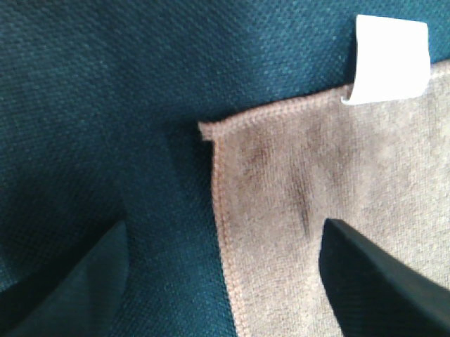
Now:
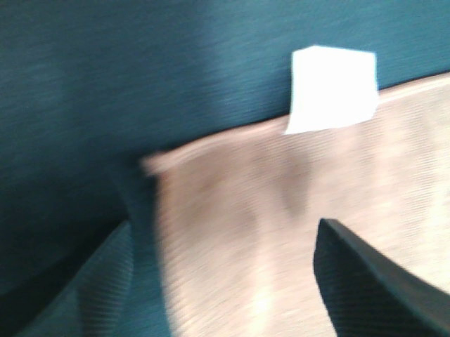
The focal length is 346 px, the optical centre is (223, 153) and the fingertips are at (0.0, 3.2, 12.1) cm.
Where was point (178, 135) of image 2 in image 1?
[234, 103]
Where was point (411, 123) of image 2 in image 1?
out of view
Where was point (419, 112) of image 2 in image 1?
out of view
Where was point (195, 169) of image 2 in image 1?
[249, 138]
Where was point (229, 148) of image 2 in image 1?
[285, 118]
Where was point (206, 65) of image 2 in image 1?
[265, 32]
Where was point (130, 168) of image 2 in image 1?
[187, 133]
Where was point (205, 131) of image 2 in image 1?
[262, 100]
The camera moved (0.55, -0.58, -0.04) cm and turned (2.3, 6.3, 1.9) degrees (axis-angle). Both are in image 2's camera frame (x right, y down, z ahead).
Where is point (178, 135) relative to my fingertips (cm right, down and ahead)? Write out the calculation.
Match in image 1: (234, 103)
Lens distortion: small
Without the rotation = (234, 103) rotated by (-2.3, -6.3, -1.9) degrees = (195, 117)
Disparity in y = 117 - 135 = -18 px
Pixels from centre = 117 - 153 = -36 px
Depth = (focal length * move down - pixels from centre * move ahead) / disparity = (346 * (-0.58) - (-36) * (-0.04)) / (-18) = (-200.68 - 1.44) / (-18) = -202.12 / (-18) = 11.2 cm
Right of the camera = (x - centre x) * depth / focal length = (178 - 223) * 11.2 / 346 = -1.5 cm
Down from the camera = (y - centre y) * depth / focal length = (135 - 153) * 11.2 / 346 = -0.6 cm
From the fingertips = (right, down, depth) - fingertips = (-1.5, -0.6, 11.2) - (0.0, 3.2, 12.1) = (-1.5, -3.8, -0.9) cm
Is that point where the fingertips would close? no
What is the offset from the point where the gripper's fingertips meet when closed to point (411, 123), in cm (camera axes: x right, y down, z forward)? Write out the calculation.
Match in image 1: out of view, so can't triangulate
Estimated depth ~ 14.6 cm
Right of the camera = (x - centre x) * depth / focal length = (411 - 223) * 14.6 / 346 = 7.9 cm
Down from the camera = (y - centre y) * depth / focal length = (123 - 153) * 14.6 / 346 = -1.3 cm
From the fingertips = (right, down, depth) - fingertips = (7.9, -1.3, 14.6) - (0.0, 3.2, 12.1) = (7.9, -4.5, 2.5) cm
Is that point where the fingertips would close? no
